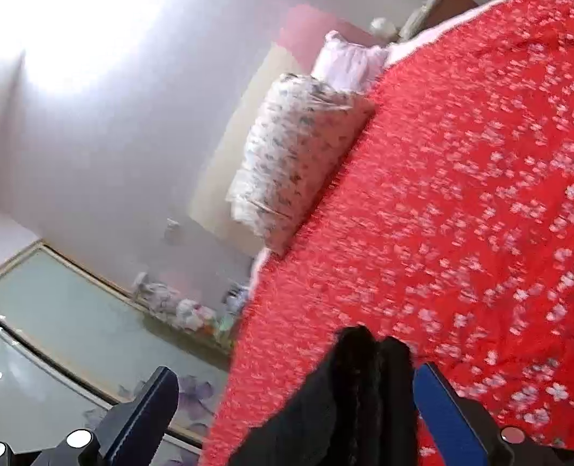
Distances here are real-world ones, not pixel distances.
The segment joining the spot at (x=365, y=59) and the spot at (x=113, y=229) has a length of 202 cm.
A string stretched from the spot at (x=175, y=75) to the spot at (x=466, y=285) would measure 208 cm.
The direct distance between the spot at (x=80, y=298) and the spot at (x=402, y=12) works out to 286 cm.
